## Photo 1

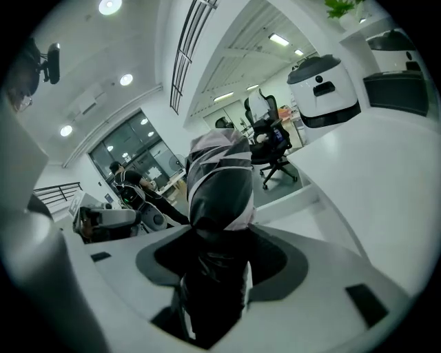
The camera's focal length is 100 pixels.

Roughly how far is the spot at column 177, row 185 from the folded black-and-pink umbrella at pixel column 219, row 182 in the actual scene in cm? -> 415 centimetres
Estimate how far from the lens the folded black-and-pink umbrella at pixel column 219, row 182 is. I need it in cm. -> 9 centimetres
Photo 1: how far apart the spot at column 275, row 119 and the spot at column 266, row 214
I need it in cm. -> 122 centimetres
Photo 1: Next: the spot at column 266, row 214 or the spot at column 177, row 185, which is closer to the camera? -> the spot at column 266, row 214
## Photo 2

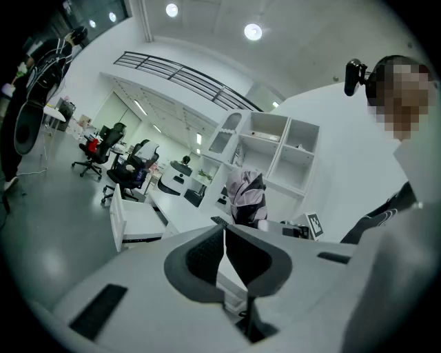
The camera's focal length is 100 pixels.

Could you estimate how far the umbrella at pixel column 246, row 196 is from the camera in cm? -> 20 centimetres
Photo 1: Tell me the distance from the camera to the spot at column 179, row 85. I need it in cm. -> 269 centimetres
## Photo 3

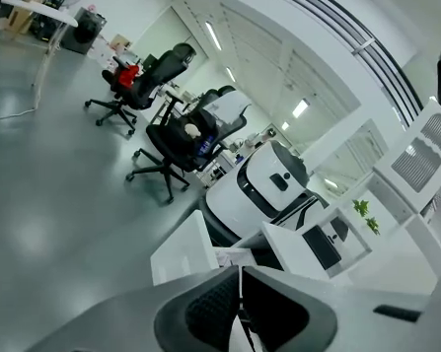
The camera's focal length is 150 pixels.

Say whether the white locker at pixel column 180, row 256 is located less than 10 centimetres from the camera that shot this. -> no
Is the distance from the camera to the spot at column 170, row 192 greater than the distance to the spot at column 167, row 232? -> yes
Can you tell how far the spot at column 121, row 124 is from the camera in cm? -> 160 centimetres
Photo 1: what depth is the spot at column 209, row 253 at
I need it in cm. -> 8 centimetres
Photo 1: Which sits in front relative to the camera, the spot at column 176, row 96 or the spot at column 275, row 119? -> the spot at column 275, row 119
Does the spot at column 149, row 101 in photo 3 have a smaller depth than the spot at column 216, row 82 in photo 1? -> yes
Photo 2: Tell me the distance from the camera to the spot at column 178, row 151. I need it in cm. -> 561 centimetres
